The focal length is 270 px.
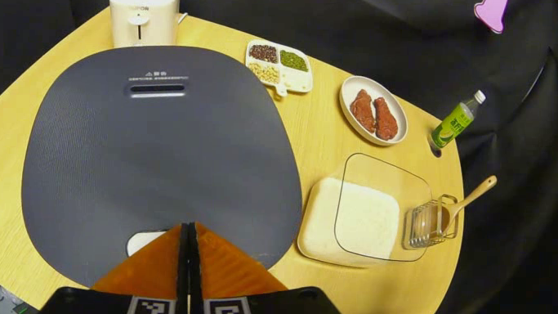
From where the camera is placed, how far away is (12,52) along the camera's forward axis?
0.424 m

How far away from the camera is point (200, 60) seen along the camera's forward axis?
0.200 metres

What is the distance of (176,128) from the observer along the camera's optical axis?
0.167 metres

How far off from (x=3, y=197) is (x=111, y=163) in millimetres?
276

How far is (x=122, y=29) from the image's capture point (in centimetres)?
31.6

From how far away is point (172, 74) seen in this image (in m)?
0.184

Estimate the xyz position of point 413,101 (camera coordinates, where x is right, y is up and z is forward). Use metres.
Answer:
(0.475, 0.181, 0.791)

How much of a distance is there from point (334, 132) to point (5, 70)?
38.97 inches

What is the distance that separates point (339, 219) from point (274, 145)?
22.7 centimetres

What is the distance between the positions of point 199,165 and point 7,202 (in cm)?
31.6

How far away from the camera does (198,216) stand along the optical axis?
150 mm

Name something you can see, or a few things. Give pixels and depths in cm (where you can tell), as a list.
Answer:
- stiff dark grey rice cooker [158, 147]: 15.7 cm
- white oval button [142, 241]

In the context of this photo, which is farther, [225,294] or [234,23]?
[234,23]

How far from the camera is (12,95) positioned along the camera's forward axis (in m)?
0.258

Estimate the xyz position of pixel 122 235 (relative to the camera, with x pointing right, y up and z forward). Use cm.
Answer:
(-8.6, -5.7, 12.7)

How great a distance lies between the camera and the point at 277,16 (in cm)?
60.4

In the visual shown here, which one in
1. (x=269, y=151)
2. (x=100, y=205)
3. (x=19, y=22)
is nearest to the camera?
(x=100, y=205)

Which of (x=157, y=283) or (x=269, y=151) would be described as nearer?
(x=157, y=283)
